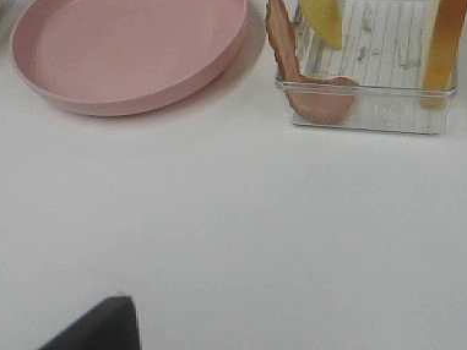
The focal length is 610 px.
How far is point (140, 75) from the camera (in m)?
0.53
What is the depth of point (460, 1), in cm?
41.0
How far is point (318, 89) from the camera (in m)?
0.45
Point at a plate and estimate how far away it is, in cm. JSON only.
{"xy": [135, 31], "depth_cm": 56.7}
